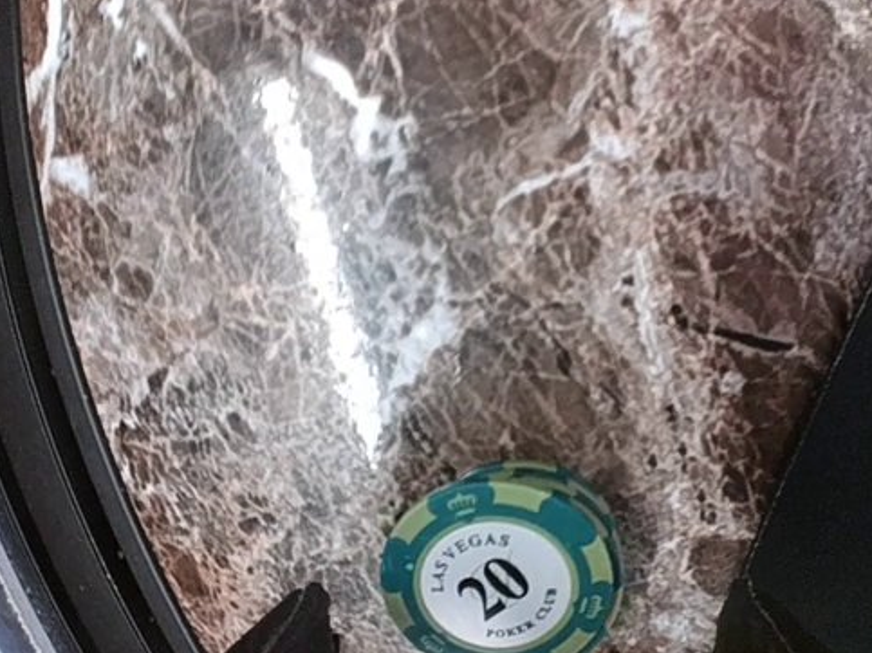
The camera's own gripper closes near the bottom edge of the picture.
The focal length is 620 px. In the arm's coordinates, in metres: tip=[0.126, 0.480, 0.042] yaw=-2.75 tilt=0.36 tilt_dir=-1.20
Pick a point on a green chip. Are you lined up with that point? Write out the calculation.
Green chip: pixel (499, 588)
Where the gripper would land: (527, 621)
Error right in the image ~ -0.005 m
Error up in the image ~ 0.006 m
Image right, in the arm's axes = (cos(yaw), sin(yaw)) = (cos(-2.75), sin(-2.75)) = (-0.924, -0.382)
Image up, in the arm's axes = (-sin(yaw), cos(yaw)) = (0.382, -0.924)
Move = error right * image right + error up * image up = -0.005 * (-0.924, -0.382) + 0.006 * (0.382, -0.924) = (0.007, -0.004) m
Goal = tip + move = (0.126, 0.480) + (0.007, -0.004) = (0.133, 0.476) m
Length of the move = sqrt(0.007**2 + (-0.004)**2) = 0.008 m
Lined up (within 0.02 m)? 0.008 < 0.02, so yes
